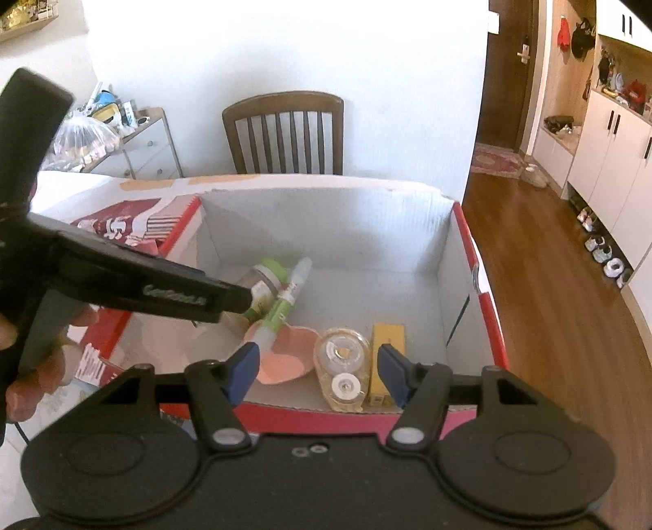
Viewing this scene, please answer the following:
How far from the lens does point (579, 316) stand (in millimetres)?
1100

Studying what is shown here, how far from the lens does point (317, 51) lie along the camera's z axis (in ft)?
2.72

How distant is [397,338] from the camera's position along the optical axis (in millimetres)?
254

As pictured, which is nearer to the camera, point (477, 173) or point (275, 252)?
point (275, 252)

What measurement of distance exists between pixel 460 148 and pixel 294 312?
3.494ft

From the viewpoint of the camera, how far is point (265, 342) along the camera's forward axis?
0.840ft

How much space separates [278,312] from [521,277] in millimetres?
1483

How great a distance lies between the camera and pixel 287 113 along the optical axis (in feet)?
3.31

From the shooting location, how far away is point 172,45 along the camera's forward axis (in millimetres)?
807

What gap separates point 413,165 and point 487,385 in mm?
1197

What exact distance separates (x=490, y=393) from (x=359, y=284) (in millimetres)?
272

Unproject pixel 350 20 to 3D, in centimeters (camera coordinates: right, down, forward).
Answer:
(10.0, -85.5, 72.9)

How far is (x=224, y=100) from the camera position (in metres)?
0.99

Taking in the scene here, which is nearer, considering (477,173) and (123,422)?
(123,422)

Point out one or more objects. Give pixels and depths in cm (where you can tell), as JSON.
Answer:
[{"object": "tape dispenser", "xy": [342, 363], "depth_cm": 24.2}, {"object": "dish", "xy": [285, 359], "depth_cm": 25.5}, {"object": "red-rimmed white cardboard box", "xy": [326, 220], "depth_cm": 31.2}, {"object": "jar", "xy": [261, 281], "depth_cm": 29.7}, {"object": "marker", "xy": [281, 310], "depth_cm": 27.7}, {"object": "carton", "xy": [387, 343]}]

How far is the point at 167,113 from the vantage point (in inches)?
40.61

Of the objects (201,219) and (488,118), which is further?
(488,118)

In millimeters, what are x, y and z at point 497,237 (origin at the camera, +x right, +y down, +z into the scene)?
(1016, -237, 1520)
